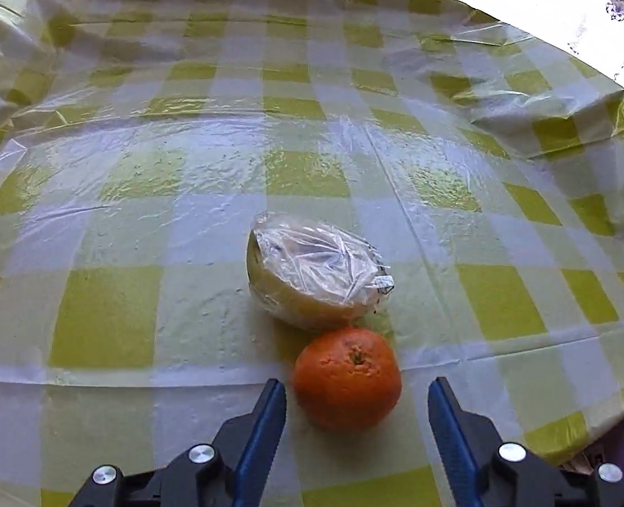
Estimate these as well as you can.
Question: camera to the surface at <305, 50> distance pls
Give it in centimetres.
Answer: 41.5 cm

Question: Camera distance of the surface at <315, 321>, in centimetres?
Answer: 13.4 cm

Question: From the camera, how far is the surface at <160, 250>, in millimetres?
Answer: 175 mm

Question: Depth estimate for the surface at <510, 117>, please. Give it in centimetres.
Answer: 37.2 cm

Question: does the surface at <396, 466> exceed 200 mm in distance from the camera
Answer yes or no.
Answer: no

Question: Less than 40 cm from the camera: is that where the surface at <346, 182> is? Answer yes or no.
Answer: yes

